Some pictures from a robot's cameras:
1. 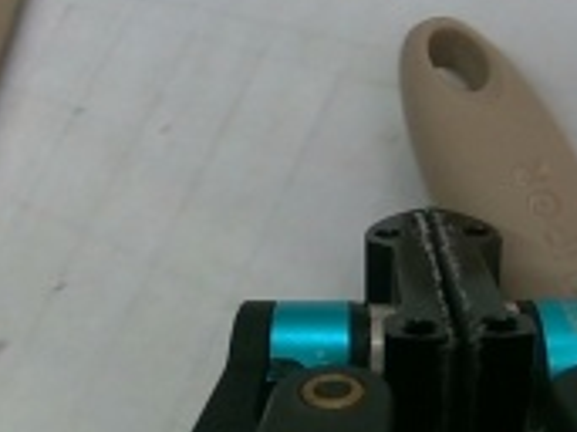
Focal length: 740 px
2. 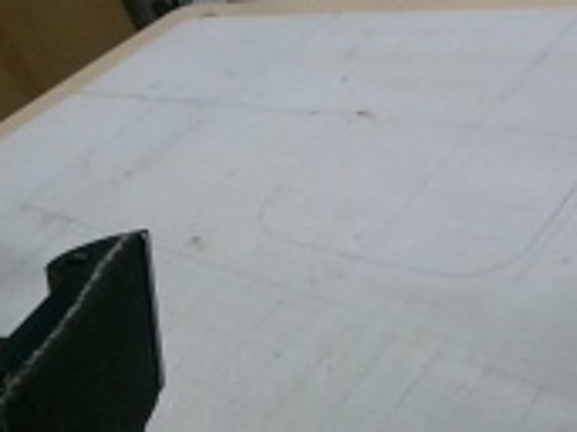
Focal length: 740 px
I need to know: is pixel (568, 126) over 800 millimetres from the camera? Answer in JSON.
{"result": false}

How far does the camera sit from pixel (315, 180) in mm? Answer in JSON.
{"result_mm": 367}

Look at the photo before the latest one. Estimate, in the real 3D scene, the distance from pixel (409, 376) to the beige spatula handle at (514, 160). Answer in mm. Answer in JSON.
{"result_mm": 38}

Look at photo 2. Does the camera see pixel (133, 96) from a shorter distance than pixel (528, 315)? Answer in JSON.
{"result": false}

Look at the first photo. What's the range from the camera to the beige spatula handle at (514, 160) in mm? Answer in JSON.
{"result_mm": 96}

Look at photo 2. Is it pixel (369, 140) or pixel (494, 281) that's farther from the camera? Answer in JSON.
{"result": "pixel (369, 140)"}

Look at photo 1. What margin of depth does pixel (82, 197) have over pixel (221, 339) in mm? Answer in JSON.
{"result_mm": 26}

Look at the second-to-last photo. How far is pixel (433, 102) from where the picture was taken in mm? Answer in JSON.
{"result_mm": 102}

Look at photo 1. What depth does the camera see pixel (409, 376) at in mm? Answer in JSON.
{"result_mm": 73}

